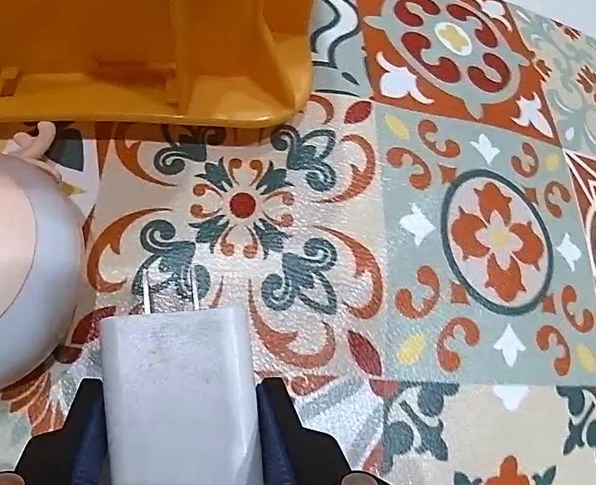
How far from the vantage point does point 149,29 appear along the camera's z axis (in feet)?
0.42

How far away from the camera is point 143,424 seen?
101 mm

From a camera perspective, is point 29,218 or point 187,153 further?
point 187,153

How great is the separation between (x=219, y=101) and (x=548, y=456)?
0.16 m

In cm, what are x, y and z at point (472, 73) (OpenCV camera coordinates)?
(8.2, -7.5, 20.1)

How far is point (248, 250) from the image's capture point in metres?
0.15

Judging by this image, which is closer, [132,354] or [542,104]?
[132,354]

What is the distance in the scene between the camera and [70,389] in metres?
0.12

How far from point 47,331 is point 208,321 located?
0.04m

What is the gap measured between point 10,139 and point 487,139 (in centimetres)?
18.1

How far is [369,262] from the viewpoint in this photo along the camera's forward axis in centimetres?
15.2

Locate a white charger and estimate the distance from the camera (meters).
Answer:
(176, 406), 0.104 meters

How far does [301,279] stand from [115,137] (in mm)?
78

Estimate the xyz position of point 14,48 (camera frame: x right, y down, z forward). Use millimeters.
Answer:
(-85, -64, 126)

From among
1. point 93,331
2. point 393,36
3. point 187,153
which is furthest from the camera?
point 393,36

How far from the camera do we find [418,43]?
0.20 m

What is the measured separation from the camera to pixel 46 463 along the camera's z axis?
0.249ft

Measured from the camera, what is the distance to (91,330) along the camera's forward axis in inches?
5.01
